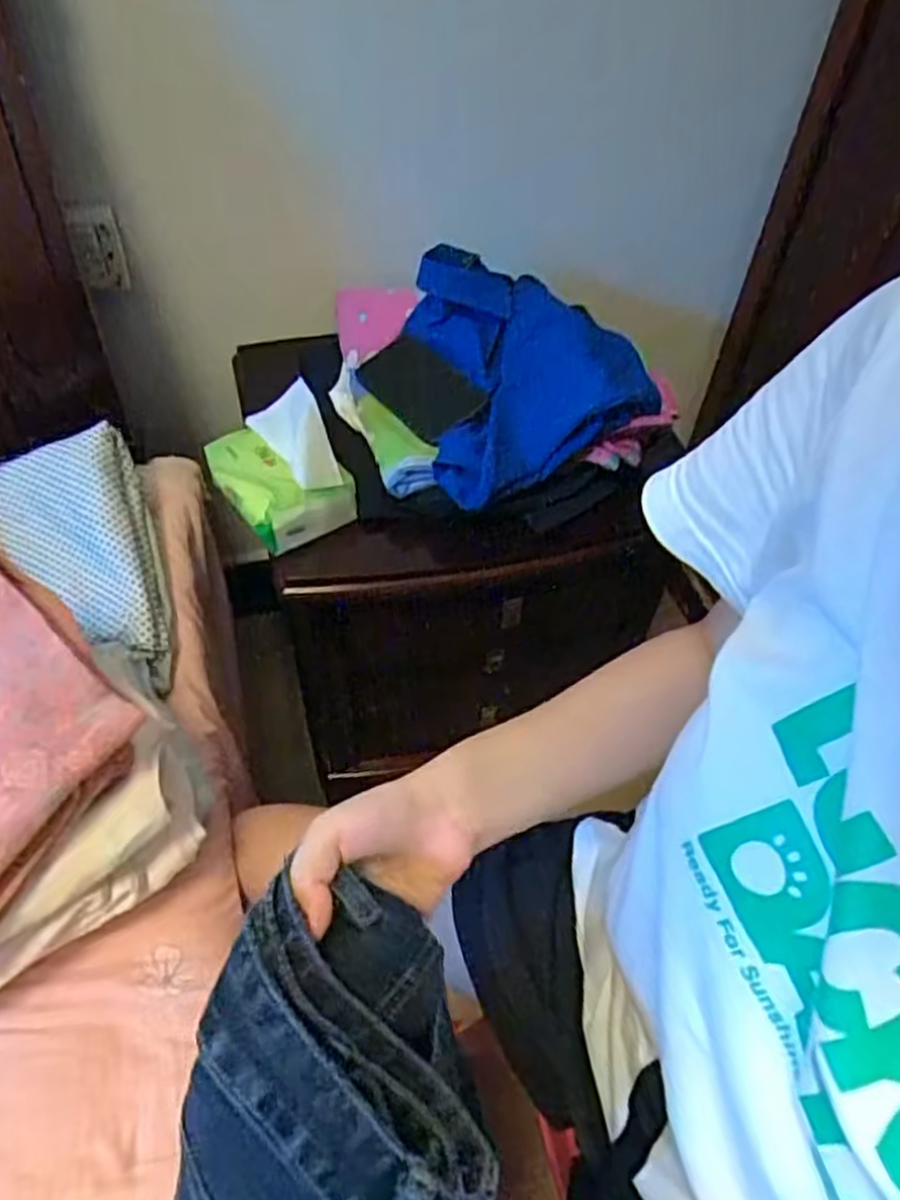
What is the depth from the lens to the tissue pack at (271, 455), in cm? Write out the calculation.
Edges: (251, 414), (311, 542)
Real span across the view ≈ 13.8 cm
Apparent span = √((311 − 251)² + (542 − 414)²) = 141 px
Focal length ≈ 800 px
Depth = focal length × real span / apparent span = 800 × 13.8 / 141 = 78.3 cm
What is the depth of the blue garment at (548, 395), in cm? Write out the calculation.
Edges: (435, 246), (564, 465)
Real span across the view ≈ 26.5 cm
Apparent span = √((564 − 435)² + (465 − 246)²) = 254 px
Depth = focal length × real span / apparent span = 800 × 26.5 / 254 = 83.5 cm
